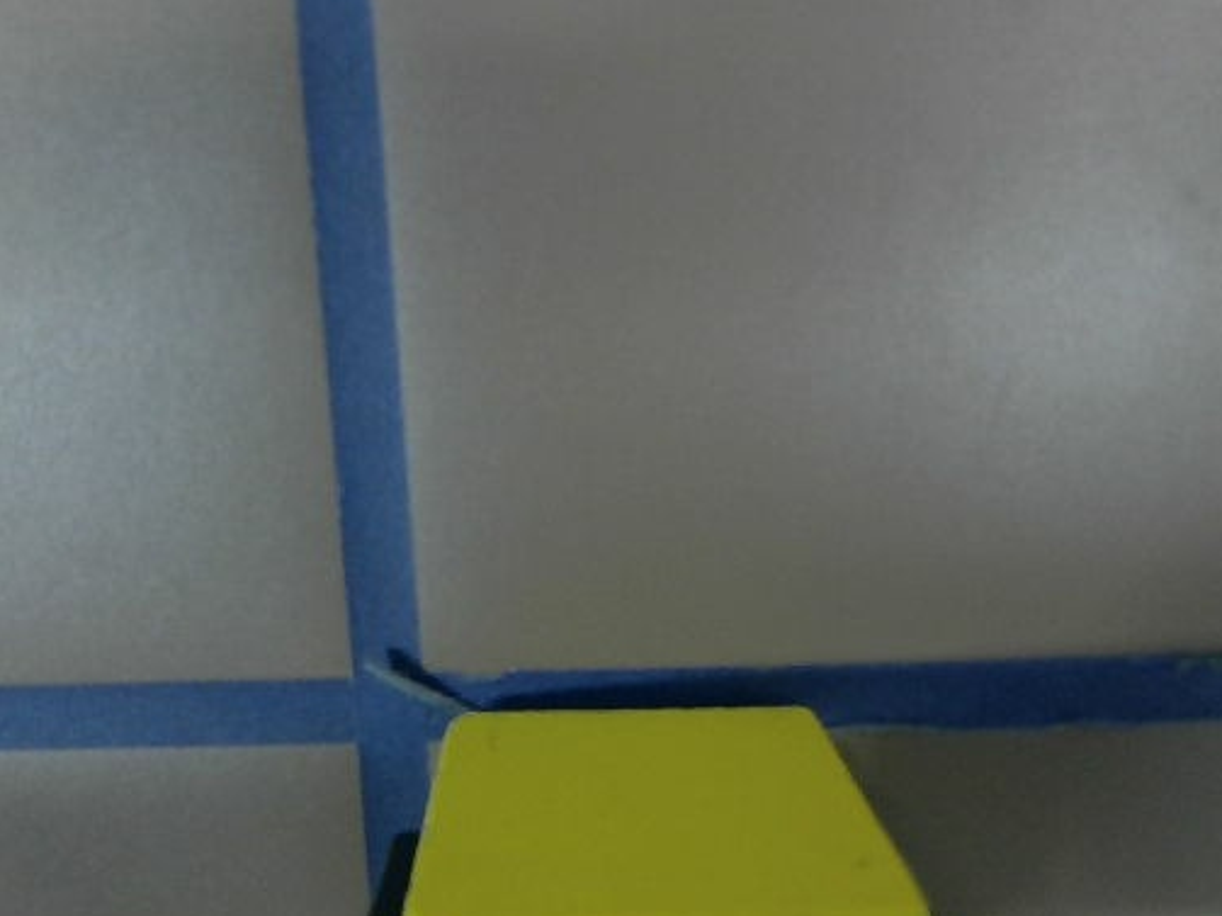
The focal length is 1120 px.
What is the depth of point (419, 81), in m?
0.150
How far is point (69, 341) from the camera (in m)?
0.159
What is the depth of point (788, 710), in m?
0.159
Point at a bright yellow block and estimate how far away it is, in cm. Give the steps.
Position in the image: (649, 885)
Endpoints: (411, 888), (914, 888)
Span in pixels = 914 − 411 = 503 px
Physical span ≈ 5.3 cm
Depth = focal length × physical span / span in pixels = 1120 × 5.3 / 503 = 11.8 cm
